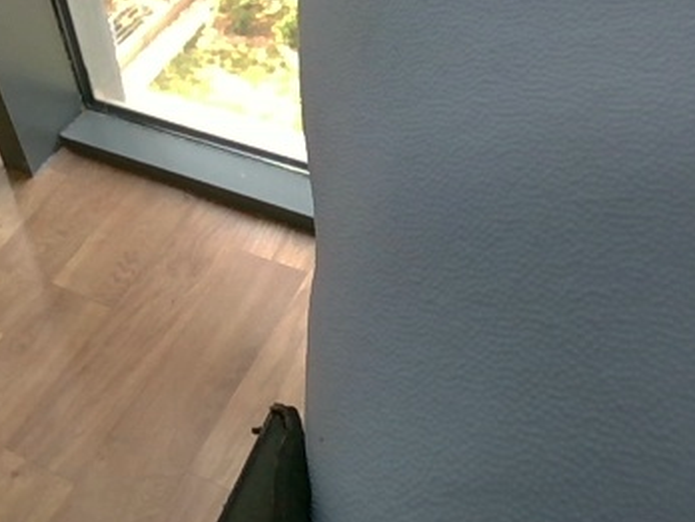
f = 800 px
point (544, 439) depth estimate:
6.7 cm
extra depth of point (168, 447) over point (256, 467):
79.3 cm
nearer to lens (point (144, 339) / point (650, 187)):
point (650, 187)
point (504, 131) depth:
7.3 cm
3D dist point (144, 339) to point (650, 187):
95.8 cm
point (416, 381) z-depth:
7.2 cm
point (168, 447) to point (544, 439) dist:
86.0 cm
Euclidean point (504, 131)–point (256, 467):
4.2 cm
